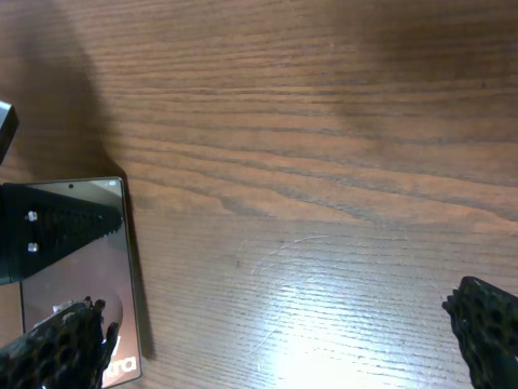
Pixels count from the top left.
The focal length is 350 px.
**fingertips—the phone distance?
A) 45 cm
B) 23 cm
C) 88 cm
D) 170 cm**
B

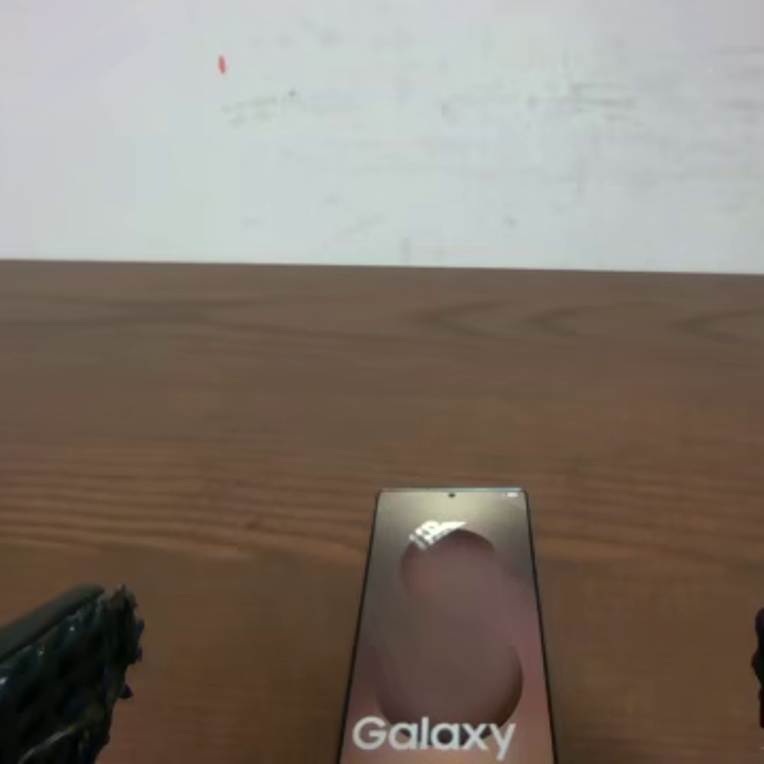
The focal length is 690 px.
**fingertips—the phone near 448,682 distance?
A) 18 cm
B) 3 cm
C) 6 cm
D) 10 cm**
A

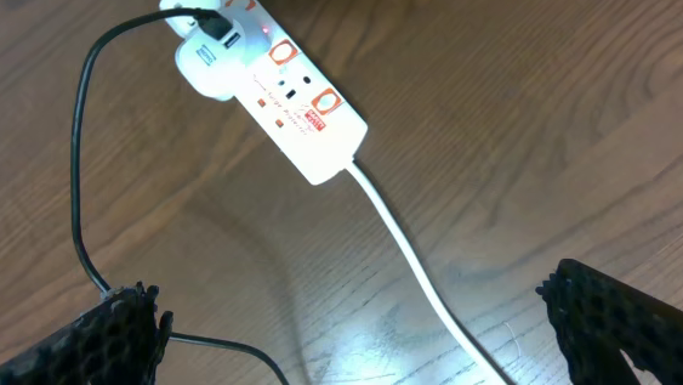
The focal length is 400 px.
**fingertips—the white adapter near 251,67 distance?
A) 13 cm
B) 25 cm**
B

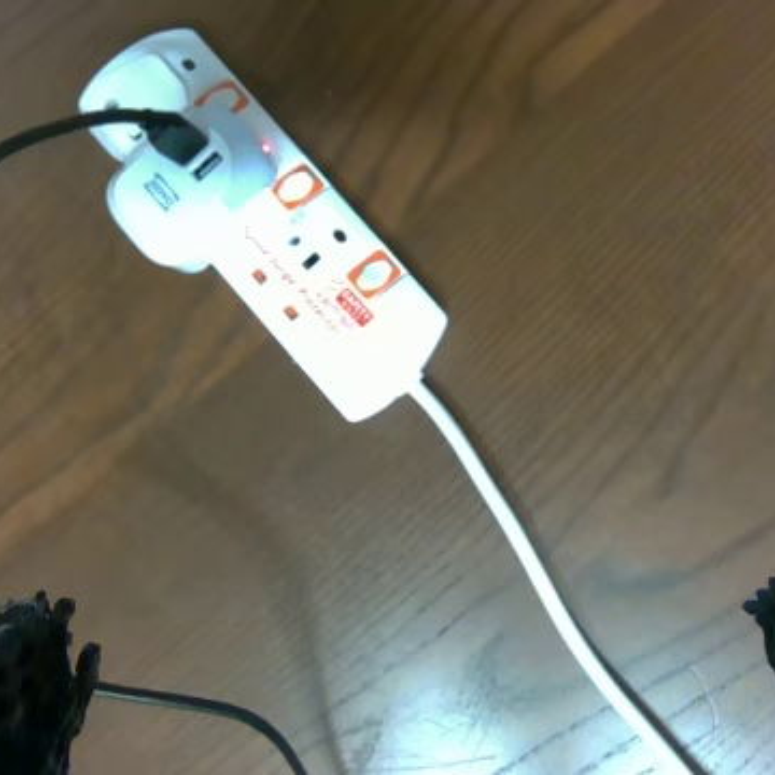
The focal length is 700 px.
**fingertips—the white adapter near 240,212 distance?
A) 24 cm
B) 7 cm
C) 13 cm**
A

